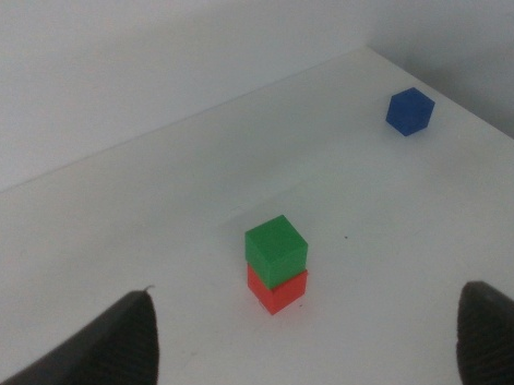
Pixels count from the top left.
Measuring in pixels up from the bottom edge of the photo, is the green cube located at column 274, row 243 at a lesser height than the blue cube located at column 410, row 110?
(1) no
(2) yes
(2)
If you numbered the blue cube located at column 410, row 110 and the green cube located at column 274, row 243 from left to right, which would get number 1: the green cube located at column 274, row 243 or the blue cube located at column 410, row 110?
(1) the green cube
(2) the blue cube
(1)
A robot reported the blue cube located at column 410, row 110 as the less distant object compared with the green cube located at column 274, row 243. Was that report accurate?
(1) no
(2) yes
(1)
The arm must reach the blue cube located at column 410, row 110, starting from the green cube located at column 274, row 243; which direction across the image is that, right or left?
(1) left
(2) right
(2)
A rope from the camera is just long enough to reach the green cube located at column 274, row 243. Would it reach the blue cube located at column 410, row 110 too?
(1) no
(2) yes
(1)
